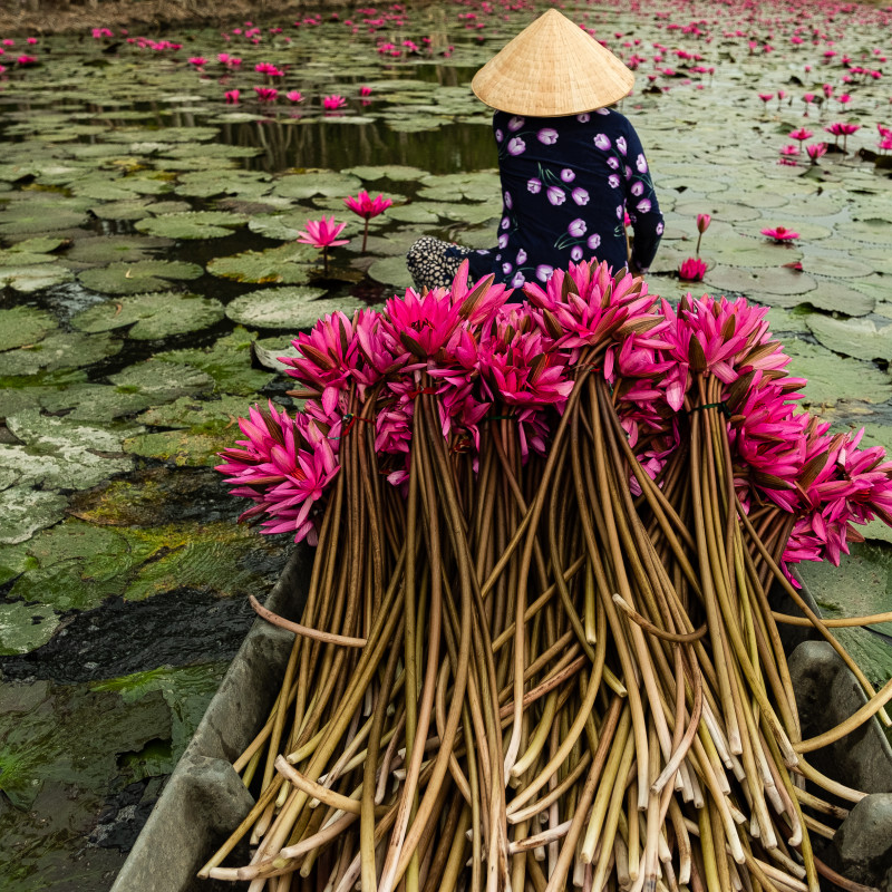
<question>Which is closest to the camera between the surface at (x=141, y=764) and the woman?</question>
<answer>surface at (x=141, y=764)</answer>
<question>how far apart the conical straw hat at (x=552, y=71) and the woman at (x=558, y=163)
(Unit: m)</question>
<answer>0.24</answer>
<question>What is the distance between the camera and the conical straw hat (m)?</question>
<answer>2.03</answer>
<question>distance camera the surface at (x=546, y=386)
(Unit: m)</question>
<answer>1.33</answer>
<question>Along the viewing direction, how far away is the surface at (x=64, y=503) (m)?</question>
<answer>2.01</answer>
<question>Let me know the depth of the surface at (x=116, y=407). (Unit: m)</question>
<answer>2.38</answer>
